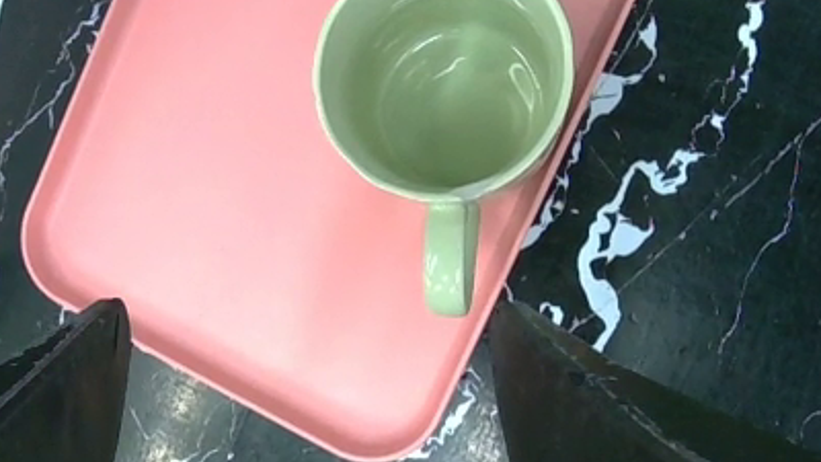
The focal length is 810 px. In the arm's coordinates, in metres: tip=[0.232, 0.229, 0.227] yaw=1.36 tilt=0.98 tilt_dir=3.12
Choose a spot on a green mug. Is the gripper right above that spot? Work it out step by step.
Green mug: at (444, 74)
Where the gripper would land: (420, 302)
Gap right in the image ≈ 0.002 m
Gap up in the image ≈ 0.096 m
Image right, in the arm's axes = (cos(yaw), sin(yaw)) = (cos(1.36), sin(1.36)) = (0.209, 0.978)
Image up, in the arm's axes = (-sin(yaw), cos(yaw)) = (-0.978, 0.209)
Move = gap right · image right + gap up · image up = 0.002 · (0.209, 0.978) + 0.096 · (-0.978, 0.209) = (-0.093, 0.022) m
Target = tip + move = (0.232, 0.229) + (-0.093, 0.022) = (0.139, 0.251) m
Distance to move = √((-0.093)² + 0.022²) = 0.096 m
Lined up (within 0.02 m)? 0.096 ≥ 0.02, so no
